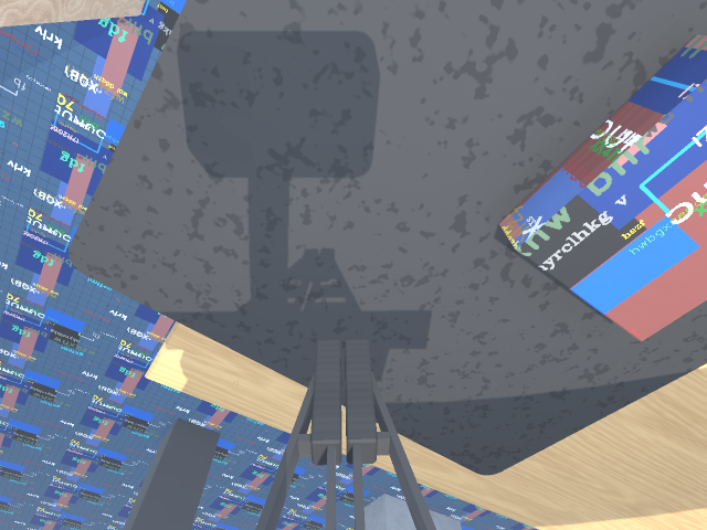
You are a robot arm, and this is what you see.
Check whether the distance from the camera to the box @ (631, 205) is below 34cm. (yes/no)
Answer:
yes
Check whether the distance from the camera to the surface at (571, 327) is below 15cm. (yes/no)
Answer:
no
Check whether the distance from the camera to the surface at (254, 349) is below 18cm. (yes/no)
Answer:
no
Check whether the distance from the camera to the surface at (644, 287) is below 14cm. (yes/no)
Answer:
no
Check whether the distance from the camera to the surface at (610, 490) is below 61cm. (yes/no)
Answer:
yes
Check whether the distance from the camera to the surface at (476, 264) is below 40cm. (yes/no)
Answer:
yes
